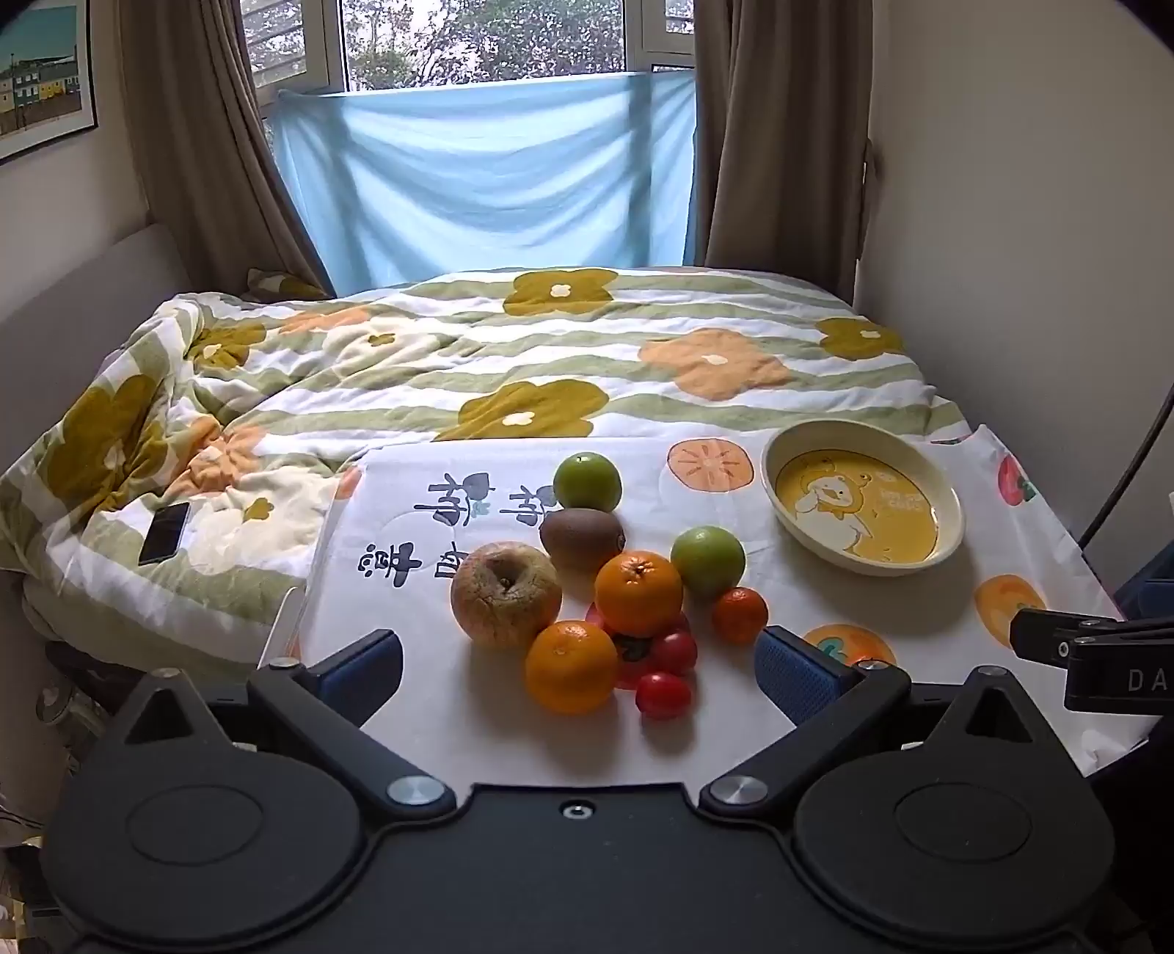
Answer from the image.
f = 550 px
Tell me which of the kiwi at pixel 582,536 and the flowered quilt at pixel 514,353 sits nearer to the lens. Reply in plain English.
The kiwi, by the look of it.
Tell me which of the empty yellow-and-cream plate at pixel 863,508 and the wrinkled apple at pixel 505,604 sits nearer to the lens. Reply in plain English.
The wrinkled apple, by the look of it.
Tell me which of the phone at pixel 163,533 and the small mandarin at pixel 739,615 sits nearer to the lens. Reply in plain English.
The small mandarin, by the look of it.
